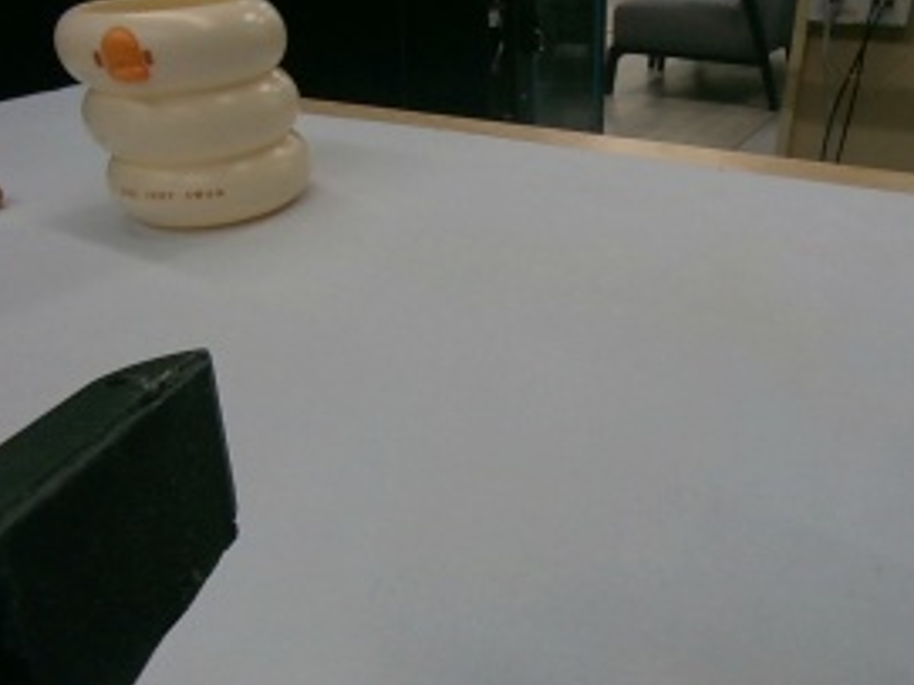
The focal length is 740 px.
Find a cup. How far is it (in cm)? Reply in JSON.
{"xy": [170, 52], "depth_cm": 32.0}
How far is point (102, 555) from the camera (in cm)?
6.4
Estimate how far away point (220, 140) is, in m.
0.348
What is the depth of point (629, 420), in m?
0.230
